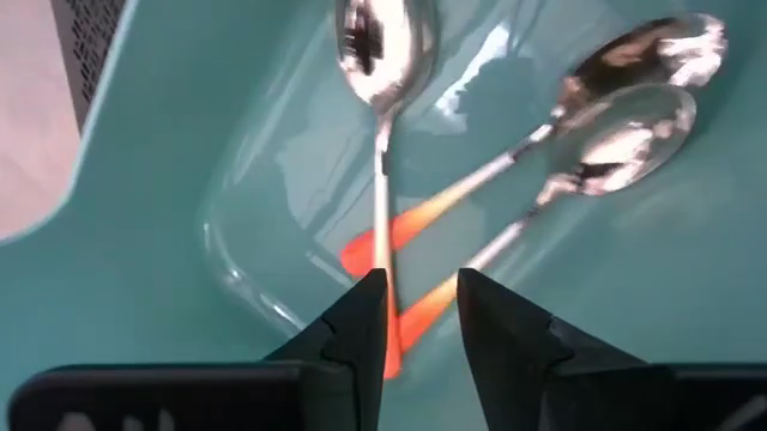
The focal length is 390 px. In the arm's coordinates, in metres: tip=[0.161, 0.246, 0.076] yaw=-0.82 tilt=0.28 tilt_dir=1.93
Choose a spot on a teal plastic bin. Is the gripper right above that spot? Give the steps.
Teal plastic bin: pixel (143, 240)
Spot straight below the gripper: (451, 221)
Error right in the image ≈ -0.130 m
Error up in the image ≈ -0.005 m
Image right, in the arm's axes = (cos(yaw), sin(yaw)) = (cos(-0.82), sin(-0.82)) = (0.682, -0.731)
Image up, in the arm's axes = (-sin(yaw), cos(yaw)) = (0.731, 0.682)
Move = error right * image right + error up * image up = -0.130 * (0.682, -0.731) + (-0.005) * (0.731, 0.682) = (-0.092, 0.092) m
Target = tip + move = (0.161, 0.246) + (-0.092, 0.092) = (0.069, 0.338) m
Distance to move = sqrt((-0.092)^2 + 0.092^2) = 0.130 m
Lined up (within 0.02 m)? 0.130 >= 0.02, so no
